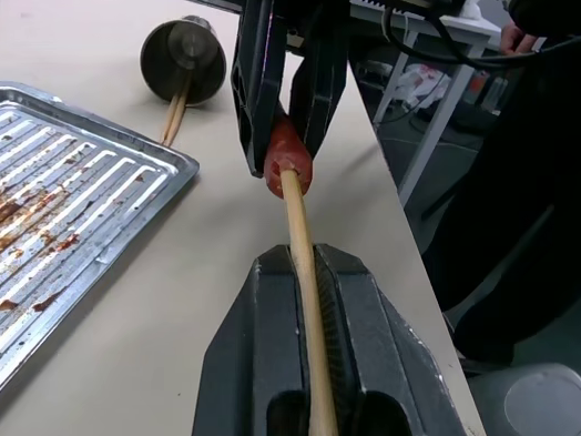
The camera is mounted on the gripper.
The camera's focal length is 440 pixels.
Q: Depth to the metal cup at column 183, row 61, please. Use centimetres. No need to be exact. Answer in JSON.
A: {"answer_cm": 32}
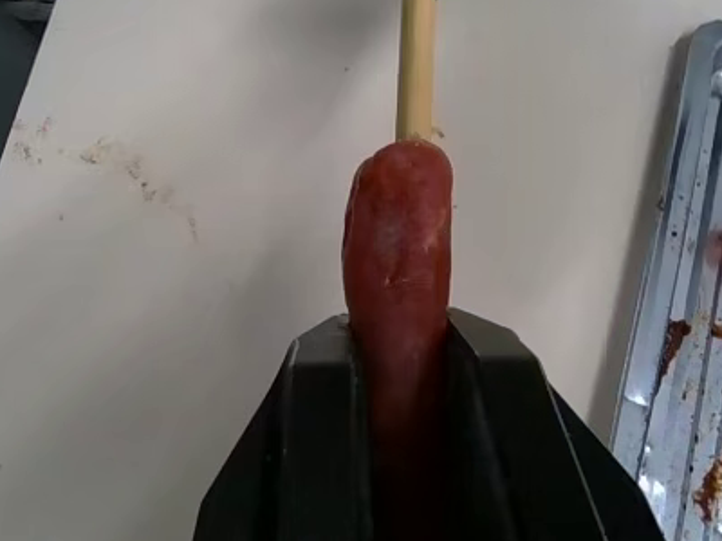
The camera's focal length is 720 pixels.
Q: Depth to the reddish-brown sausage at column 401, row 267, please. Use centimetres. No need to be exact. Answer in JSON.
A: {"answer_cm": 8}
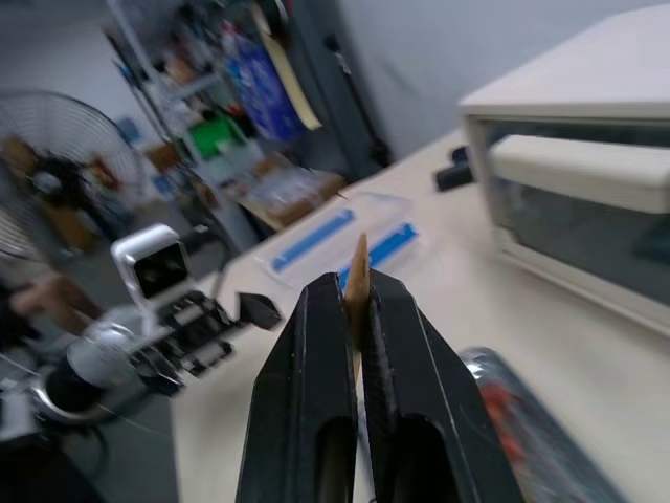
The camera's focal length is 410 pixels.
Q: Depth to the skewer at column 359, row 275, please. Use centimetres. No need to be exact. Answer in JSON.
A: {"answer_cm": 9}
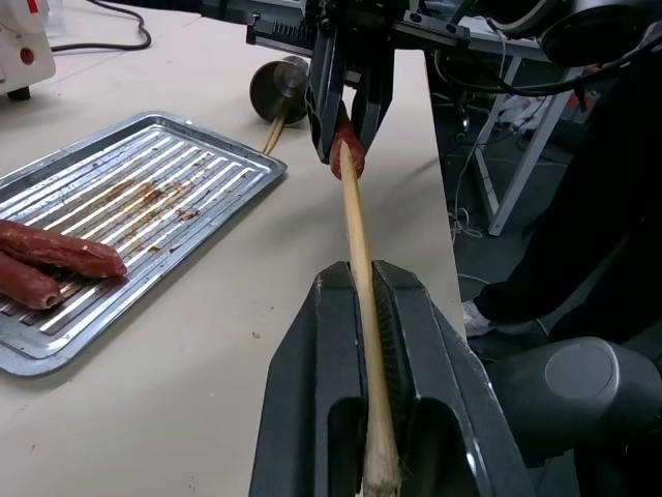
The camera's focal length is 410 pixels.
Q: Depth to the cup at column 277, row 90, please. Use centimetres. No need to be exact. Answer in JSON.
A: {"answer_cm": 38}
